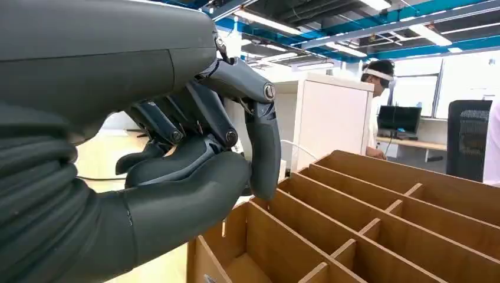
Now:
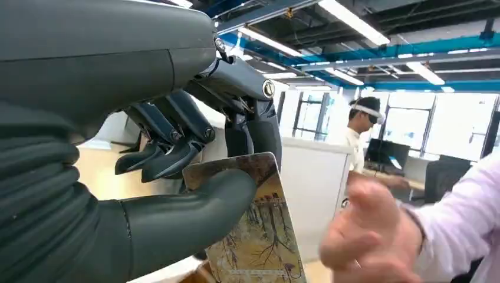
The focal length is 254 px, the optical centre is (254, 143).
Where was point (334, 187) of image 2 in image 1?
[359, 123]
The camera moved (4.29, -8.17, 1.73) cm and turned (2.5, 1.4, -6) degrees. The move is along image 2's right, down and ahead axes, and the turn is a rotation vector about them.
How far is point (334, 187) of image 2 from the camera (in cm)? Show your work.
Match in image 1: (359, 123)
Lens distortion: small
With the camera's turn undone = (359, 123) rotated by (-2.5, -1.4, 6) degrees = (353, 145)
Parallax in y = 145 - 187 = -42 px
Pixels from centre = 145 - 143 = 2 px
Depth = (focal length * move down - pixels from centre * move ahead) / parallax = (254 * (-8.17) - 2 * 1.73) / (-42) = (-2075.18 - 3.46) / (-42) = -2078.64 / (-42) = 49.5 cm
